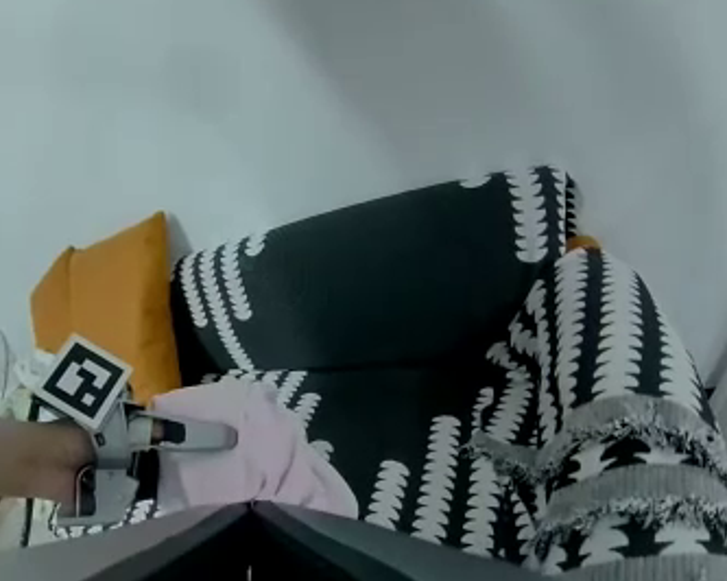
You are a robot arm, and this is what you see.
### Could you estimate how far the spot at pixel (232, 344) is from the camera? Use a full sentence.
The camera is separated from the spot at pixel (232, 344) by 71.8 centimeters.

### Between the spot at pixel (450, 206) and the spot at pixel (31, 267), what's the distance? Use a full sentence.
In the real scene, the spot at pixel (450, 206) and the spot at pixel (31, 267) are separated by 136.6 centimeters, point to point.

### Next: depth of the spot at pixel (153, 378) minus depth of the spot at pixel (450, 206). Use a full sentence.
How much farther the spot at pixel (153, 378) is than the spot at pixel (450, 206) from the camera: 8.3 centimeters.

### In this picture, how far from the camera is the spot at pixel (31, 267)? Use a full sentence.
Looking through the camera, the spot at pixel (31, 267) is about 83.4 centimeters away.

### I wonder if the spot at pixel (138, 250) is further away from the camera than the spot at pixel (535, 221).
Yes

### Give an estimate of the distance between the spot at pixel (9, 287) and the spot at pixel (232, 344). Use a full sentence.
The spot at pixel (9, 287) and the spot at pixel (232, 344) sit about 123.5 centimeters from each other.

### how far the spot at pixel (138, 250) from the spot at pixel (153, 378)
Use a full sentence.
The distance separating the spot at pixel (138, 250) and the spot at pixel (153, 378) is roughly 29.9 centimeters.

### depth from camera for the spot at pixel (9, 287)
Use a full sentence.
Measured from the camera, the spot at pixel (9, 287) is 91.6 centimeters away.

